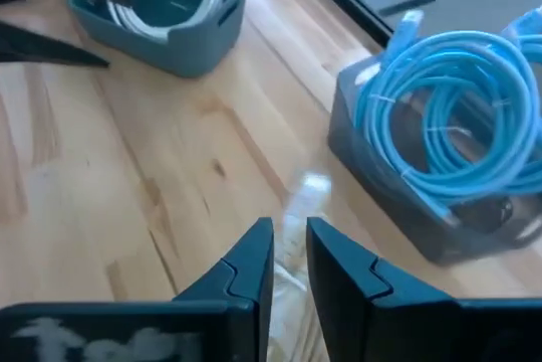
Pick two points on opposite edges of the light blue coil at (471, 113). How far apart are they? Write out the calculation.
True size ≈ 13.5 cm
Endpoints: (471, 31), (471, 200)
Size in pixels = 200 - 31 = 169 px
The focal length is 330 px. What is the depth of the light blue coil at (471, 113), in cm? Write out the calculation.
Depth = focal length * true size / size in pixels = 330 * 13.5 / 169 = 26.4 cm
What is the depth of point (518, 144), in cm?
23.7
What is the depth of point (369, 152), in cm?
30.1
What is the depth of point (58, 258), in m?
0.28
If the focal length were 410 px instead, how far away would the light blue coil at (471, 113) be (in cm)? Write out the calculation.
Depth = focal length * true size / size in pixels = 410 * 13.5 / 169 = 32.8 cm
